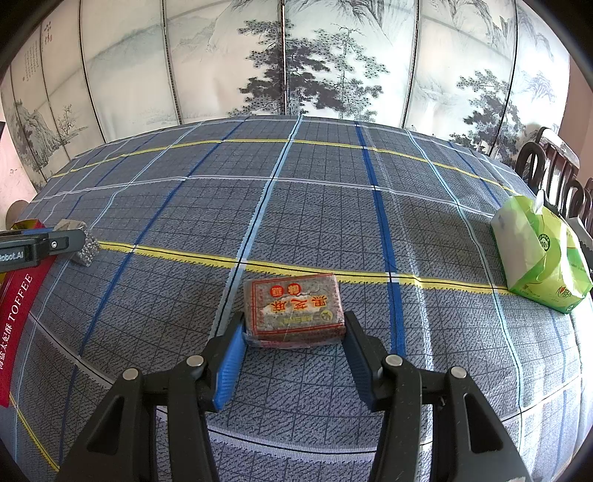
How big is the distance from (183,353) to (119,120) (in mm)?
1247

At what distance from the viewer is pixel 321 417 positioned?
9.0 cm

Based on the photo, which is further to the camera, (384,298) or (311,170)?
(311,170)

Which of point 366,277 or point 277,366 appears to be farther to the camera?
point 366,277

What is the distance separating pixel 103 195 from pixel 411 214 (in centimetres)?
38.5

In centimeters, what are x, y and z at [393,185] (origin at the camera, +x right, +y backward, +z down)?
(10.9, -22.0, -7.6)

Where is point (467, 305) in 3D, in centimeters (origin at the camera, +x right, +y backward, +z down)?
(12.7, -12.6, 3.6)

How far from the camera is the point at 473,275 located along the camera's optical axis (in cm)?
14.3

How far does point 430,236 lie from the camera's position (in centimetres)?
17.0

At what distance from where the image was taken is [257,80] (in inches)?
25.81

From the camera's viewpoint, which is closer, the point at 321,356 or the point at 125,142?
the point at 321,356

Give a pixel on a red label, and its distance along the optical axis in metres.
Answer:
(292,309), 0.108 metres

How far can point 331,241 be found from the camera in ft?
0.547

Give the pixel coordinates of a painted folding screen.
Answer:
(296,55)

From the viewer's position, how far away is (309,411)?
0.304ft

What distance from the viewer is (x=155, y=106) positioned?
0.729 metres

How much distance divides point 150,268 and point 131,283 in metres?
0.020

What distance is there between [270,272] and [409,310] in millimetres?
94

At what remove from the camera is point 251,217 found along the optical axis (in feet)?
0.606
